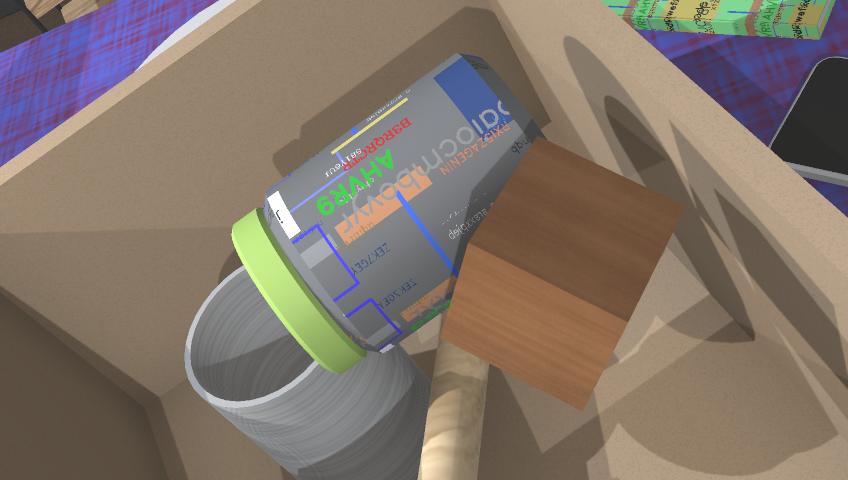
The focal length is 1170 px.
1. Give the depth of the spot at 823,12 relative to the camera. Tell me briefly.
It's about 0.606 m away.
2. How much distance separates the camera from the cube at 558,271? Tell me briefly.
0.349 m from the camera.
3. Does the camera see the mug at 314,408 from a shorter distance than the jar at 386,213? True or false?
false
